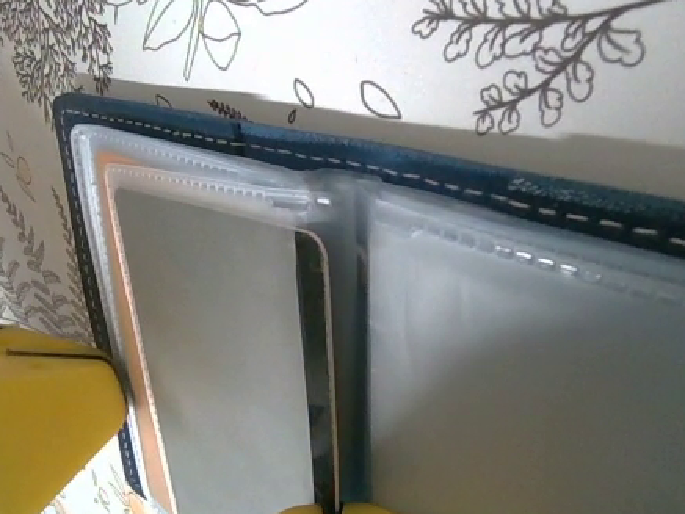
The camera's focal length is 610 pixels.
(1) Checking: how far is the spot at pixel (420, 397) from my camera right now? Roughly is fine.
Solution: The camera's distance to the spot at pixel (420, 397) comes out to 7 centimeters.
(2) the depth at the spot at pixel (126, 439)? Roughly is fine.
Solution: The depth of the spot at pixel (126, 439) is 15 centimeters.
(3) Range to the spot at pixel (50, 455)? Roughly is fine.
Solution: From the lens, the spot at pixel (50, 455) is about 12 centimeters away.
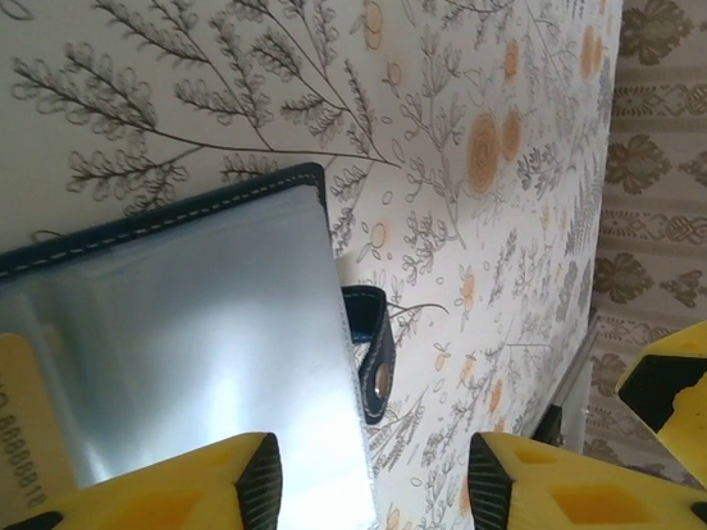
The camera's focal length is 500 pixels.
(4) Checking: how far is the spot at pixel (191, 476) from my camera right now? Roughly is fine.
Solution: The camera's distance to the spot at pixel (191, 476) comes out to 7 centimeters.
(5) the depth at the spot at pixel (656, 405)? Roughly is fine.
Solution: The depth of the spot at pixel (656, 405) is 13 centimeters.
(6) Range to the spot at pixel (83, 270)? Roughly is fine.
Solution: From the lens, the spot at pixel (83, 270) is about 8 centimeters away.
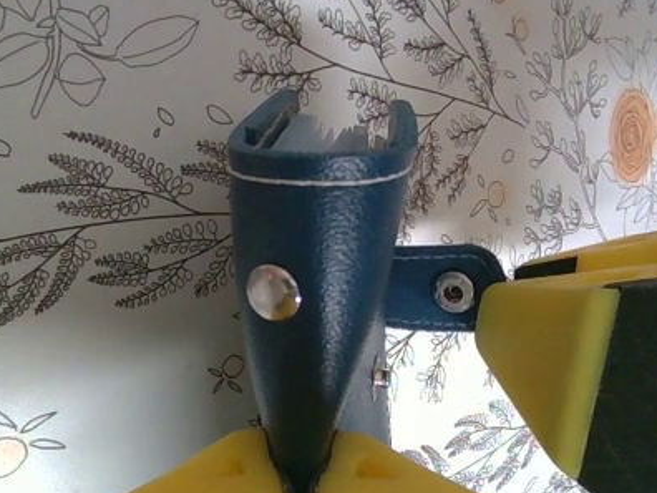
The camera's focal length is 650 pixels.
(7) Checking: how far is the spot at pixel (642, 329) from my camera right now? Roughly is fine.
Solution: The camera's distance to the spot at pixel (642, 329) comes out to 11 centimeters.
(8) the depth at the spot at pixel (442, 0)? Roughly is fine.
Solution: The depth of the spot at pixel (442, 0) is 19 centimeters.
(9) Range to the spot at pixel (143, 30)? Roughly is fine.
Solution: From the lens, the spot at pixel (143, 30) is about 13 centimeters away.
